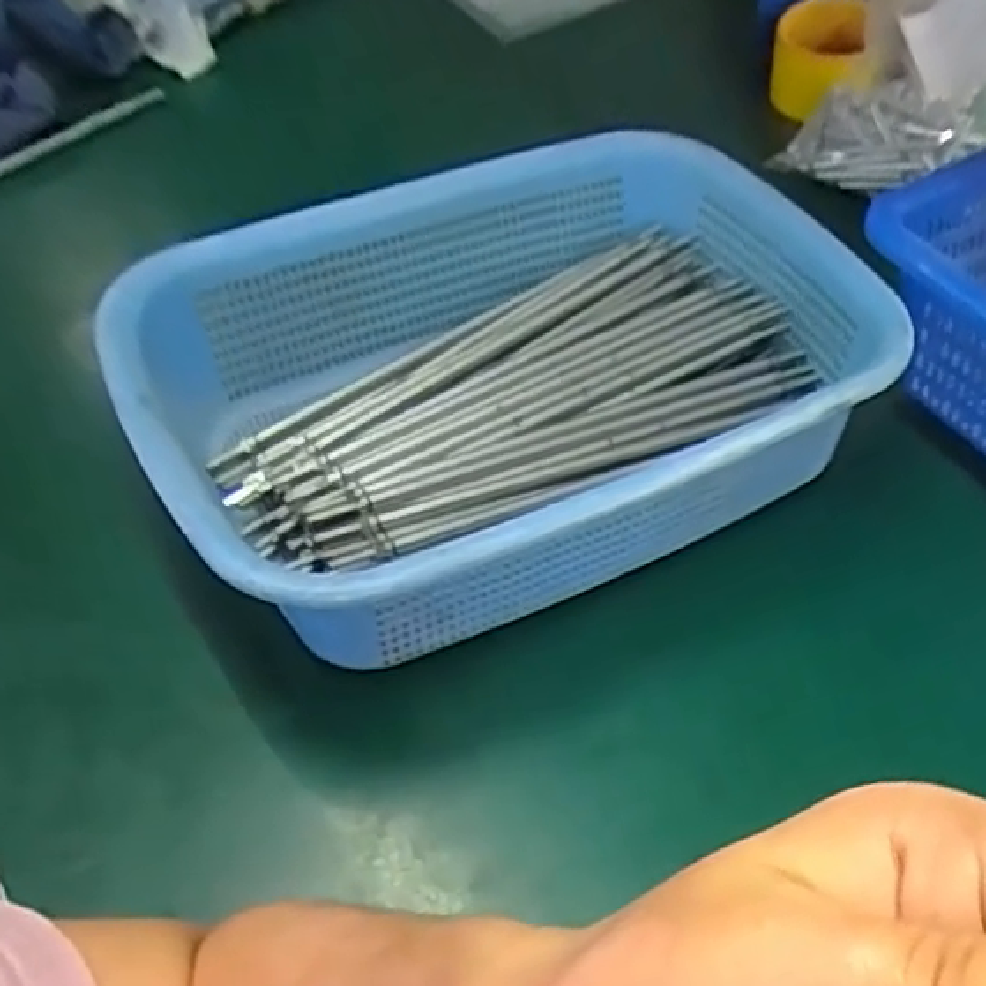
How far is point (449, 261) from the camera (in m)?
0.45
